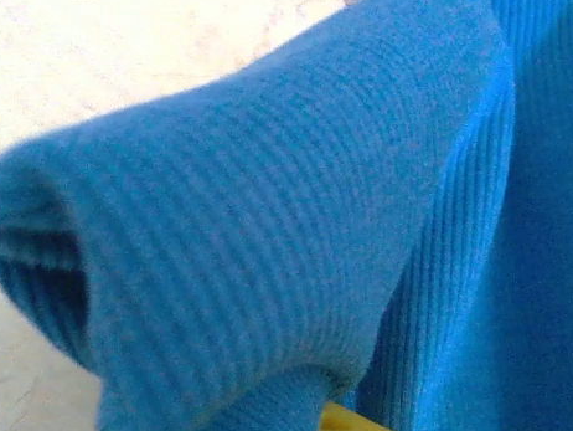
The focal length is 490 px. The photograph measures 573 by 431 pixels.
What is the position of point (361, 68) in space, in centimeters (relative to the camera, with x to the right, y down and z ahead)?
(1.1, -2.1, 7.1)

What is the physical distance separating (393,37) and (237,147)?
0.041 m

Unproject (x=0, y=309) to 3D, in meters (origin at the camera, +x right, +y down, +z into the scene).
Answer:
(-0.092, 0.030, 0.151)

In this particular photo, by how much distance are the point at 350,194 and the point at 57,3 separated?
0.663 ft

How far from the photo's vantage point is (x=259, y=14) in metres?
0.318

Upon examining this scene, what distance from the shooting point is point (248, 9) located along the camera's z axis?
311 millimetres

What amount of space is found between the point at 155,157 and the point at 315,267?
21mm

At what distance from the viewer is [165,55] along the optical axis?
0.245 metres

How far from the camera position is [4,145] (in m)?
0.171

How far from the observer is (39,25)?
0.199m

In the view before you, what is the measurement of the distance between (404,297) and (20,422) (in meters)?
0.127

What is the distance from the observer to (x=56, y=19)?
20.6 cm

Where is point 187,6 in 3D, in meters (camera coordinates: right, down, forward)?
(-0.054, -0.113, 0.270)

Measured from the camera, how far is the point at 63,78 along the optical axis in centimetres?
19.9

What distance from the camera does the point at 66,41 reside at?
0.206m

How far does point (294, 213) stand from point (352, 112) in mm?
19

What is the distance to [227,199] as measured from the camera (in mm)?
49
